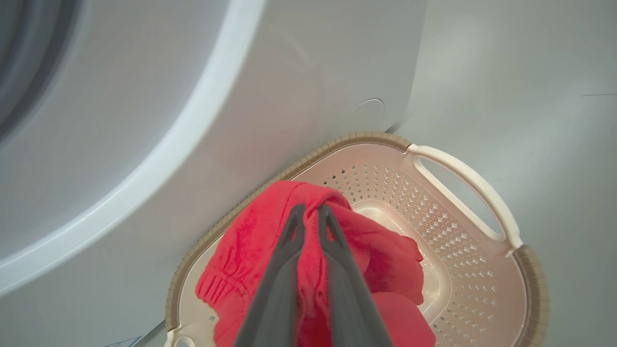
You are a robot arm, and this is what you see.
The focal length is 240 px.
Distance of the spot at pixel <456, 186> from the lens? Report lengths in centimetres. 37.0 cm.
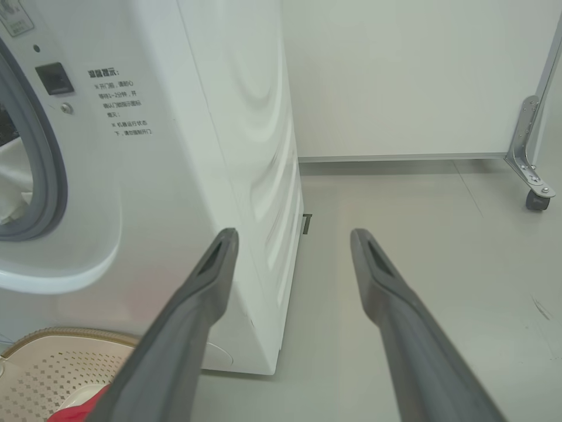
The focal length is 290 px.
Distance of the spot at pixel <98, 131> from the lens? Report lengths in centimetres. 21.3 cm.
